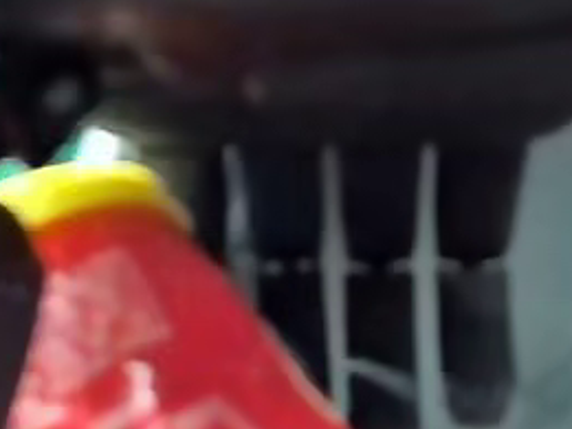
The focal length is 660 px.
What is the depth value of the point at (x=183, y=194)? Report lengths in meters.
0.110
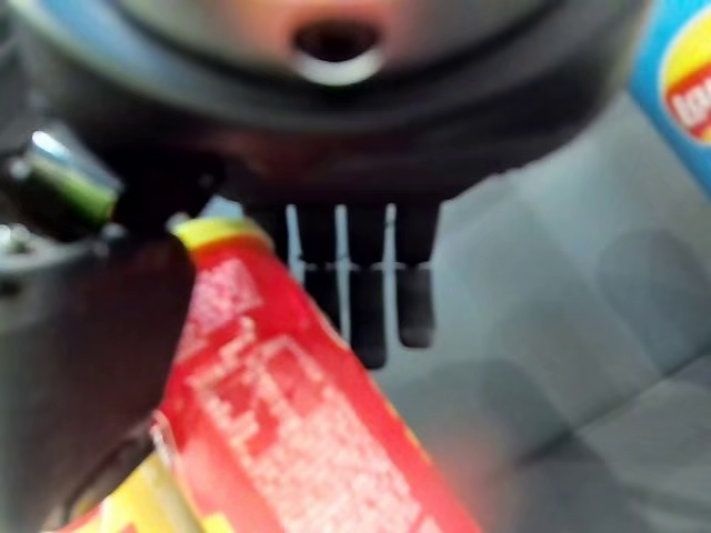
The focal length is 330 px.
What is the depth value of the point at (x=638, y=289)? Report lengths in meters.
0.249
